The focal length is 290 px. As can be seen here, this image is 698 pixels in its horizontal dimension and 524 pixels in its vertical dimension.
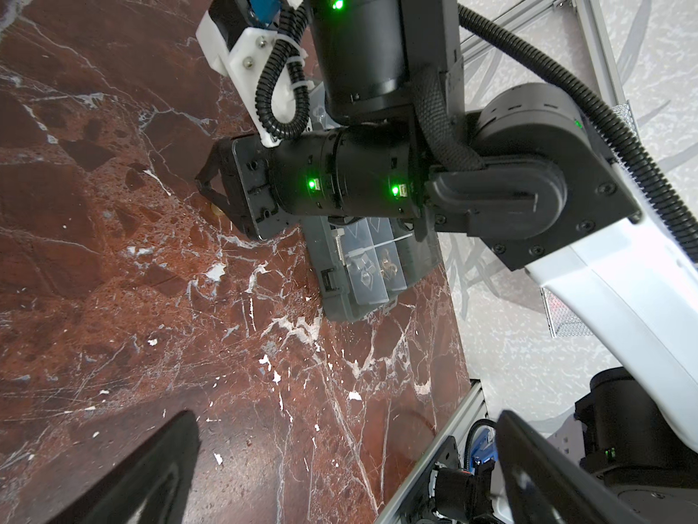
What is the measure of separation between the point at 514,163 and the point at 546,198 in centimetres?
1.9

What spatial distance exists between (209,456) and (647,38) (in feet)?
2.839

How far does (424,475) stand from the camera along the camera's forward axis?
478 millimetres

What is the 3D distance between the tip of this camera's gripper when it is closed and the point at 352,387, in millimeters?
331

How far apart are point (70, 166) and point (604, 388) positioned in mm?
475

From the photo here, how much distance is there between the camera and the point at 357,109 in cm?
14.9

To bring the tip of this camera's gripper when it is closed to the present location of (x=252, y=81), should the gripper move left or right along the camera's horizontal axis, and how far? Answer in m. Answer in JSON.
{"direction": "left", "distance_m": 0.060}

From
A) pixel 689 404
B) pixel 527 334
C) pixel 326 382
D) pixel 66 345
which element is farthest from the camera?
pixel 527 334

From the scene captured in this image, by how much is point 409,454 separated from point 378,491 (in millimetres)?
87

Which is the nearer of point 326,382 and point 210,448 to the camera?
point 210,448

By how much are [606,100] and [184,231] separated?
72.3 cm

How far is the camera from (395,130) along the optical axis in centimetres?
16.5

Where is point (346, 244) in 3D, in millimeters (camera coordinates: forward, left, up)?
(422, 4, 23)

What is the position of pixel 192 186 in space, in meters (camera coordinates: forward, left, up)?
(0.290, 0.155, 0.070)

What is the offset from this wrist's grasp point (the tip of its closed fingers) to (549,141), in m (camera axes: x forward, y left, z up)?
(0.029, -0.085, 0.098)

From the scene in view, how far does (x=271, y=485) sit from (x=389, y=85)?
0.341 m

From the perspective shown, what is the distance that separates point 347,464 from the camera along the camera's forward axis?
1.226ft

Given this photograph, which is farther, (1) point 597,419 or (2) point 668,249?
(1) point 597,419

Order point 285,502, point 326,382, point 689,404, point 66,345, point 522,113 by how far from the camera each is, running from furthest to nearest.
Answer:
1. point 326,382
2. point 285,502
3. point 66,345
4. point 689,404
5. point 522,113

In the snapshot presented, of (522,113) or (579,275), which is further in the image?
(579,275)

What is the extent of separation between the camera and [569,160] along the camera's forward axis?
12.4 centimetres

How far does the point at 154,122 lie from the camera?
10.76 inches

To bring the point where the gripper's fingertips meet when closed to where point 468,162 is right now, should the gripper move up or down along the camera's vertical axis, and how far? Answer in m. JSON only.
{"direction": "up", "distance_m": 0.093}

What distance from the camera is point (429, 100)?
13.7cm

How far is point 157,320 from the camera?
0.248 meters

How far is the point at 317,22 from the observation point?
0.136 m

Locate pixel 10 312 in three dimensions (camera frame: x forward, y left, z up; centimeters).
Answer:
(18.8, 21.7, -3.0)
